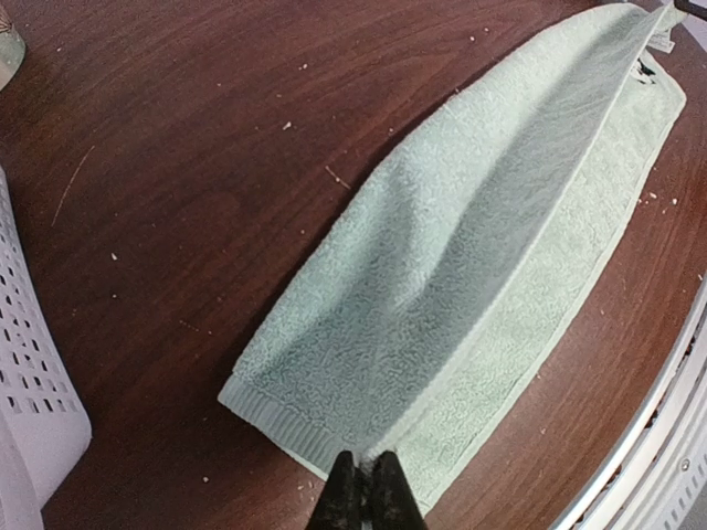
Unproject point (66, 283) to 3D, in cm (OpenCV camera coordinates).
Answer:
(-16.6, 0.4, 16.3)

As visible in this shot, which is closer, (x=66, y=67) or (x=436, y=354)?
(x=436, y=354)

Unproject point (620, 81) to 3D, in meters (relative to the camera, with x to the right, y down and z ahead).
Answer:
(0.215, -0.163, 0.230)

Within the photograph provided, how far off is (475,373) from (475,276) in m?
0.05

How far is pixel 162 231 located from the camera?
6.97 inches

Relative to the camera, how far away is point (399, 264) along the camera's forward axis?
179 mm

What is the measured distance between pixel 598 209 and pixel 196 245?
250 millimetres

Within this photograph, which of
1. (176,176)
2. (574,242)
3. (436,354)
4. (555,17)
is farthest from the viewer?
(555,17)

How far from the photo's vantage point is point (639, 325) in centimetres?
20.6

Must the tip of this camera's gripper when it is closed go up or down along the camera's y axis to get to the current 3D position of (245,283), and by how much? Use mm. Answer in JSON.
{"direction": "up", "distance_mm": 49}

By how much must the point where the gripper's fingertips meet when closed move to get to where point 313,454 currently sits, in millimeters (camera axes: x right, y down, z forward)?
(-22, 23, 52)

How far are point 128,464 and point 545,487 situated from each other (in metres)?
0.23

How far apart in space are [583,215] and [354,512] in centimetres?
22.3

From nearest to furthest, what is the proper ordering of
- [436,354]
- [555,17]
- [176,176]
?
[436,354] < [176,176] < [555,17]

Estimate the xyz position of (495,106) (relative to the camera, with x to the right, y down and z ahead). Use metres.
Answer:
(0.085, -0.109, 0.211)

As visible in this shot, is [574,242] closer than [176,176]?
No

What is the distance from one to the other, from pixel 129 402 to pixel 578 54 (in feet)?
1.33

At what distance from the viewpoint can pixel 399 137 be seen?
206mm

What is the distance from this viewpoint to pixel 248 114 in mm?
196

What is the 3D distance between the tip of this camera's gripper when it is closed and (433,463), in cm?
9.4

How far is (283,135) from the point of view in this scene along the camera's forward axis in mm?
196

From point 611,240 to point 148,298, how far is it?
0.933 feet

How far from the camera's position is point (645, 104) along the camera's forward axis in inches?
9.66

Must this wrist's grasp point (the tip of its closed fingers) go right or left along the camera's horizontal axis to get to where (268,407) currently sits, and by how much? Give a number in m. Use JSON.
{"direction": "left", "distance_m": 0.044}

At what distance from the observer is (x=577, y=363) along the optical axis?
7.65 inches

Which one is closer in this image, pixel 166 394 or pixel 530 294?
pixel 166 394

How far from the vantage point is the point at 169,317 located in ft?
0.56
